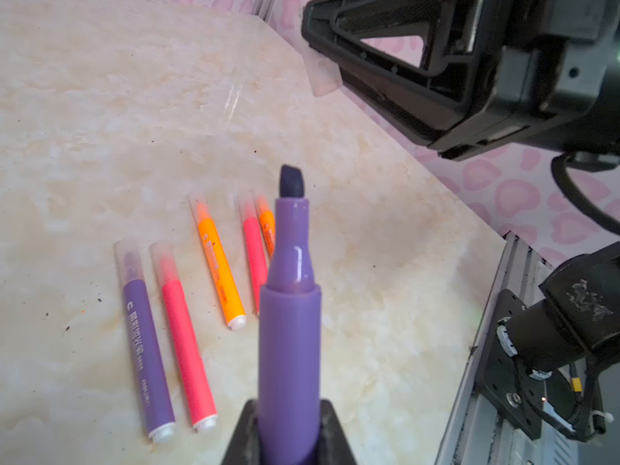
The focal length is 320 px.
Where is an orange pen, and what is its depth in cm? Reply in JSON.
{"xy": [232, 307], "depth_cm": 25.3}
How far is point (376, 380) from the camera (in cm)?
28.5
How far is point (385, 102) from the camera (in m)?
0.164
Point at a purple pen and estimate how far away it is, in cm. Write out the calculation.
Pixel: (142, 333)
Opposite edges: (121, 240), (164, 440)
Apparent span = √((164 − 121)² + (440 − 240)²) = 205 px
Physical span ≈ 13.9 cm
Depth = focal length × physical span ÷ apparent span = 320 × 13.9 ÷ 205 = 21.7 cm
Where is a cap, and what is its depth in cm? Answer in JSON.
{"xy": [126, 247], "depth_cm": 25.4}
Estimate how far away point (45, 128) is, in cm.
29.5
